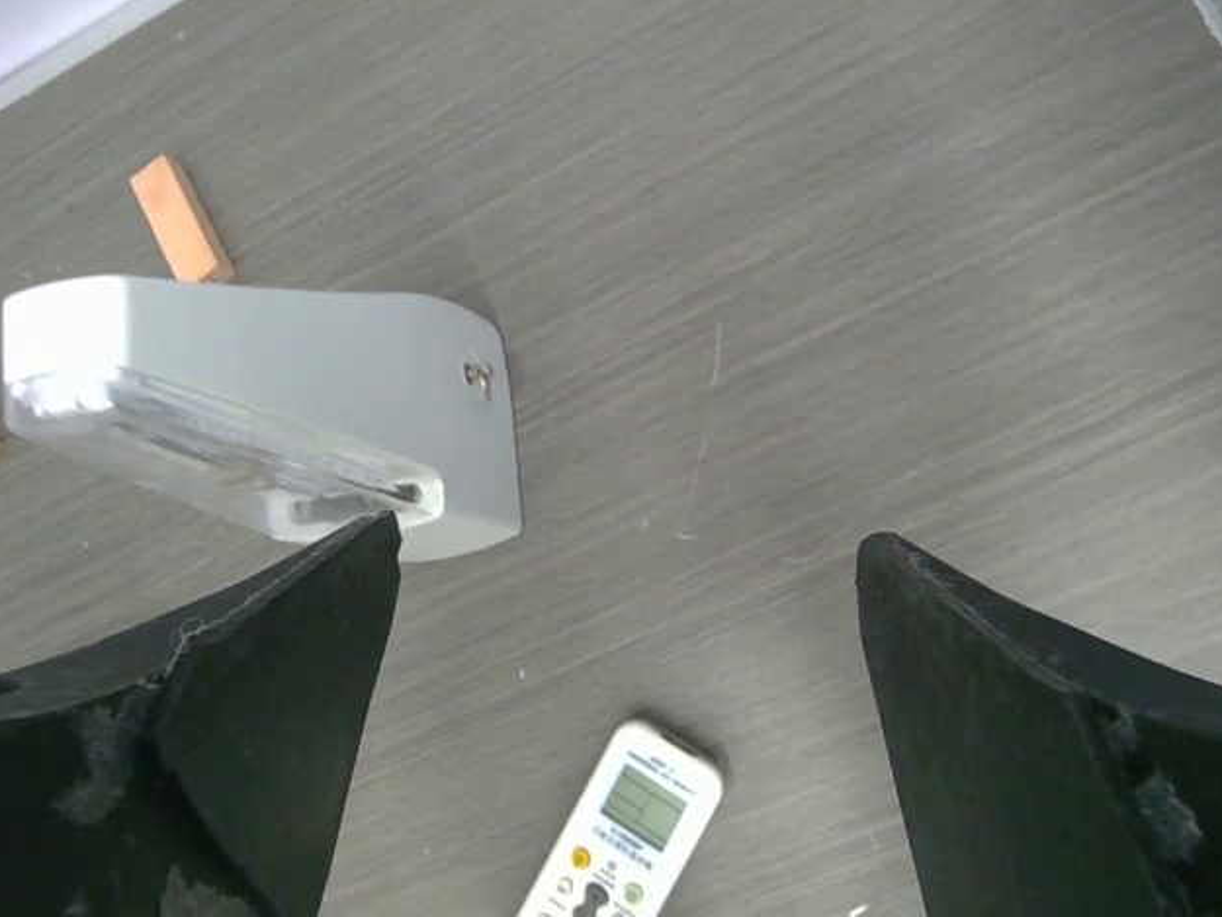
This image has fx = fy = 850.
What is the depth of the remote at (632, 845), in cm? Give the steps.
True span ≈ 4.9 cm
Endpoints: (571, 812), (679, 871)
Span in pixels = √((679 − 571)² + (871 − 812)²) = 123 px
Depth = focal length × true span / span in pixels = 850 × 4.9 / 123 = 33.9 cm
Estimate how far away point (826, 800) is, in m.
0.342
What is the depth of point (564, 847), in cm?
34.3
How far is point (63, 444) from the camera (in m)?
0.225
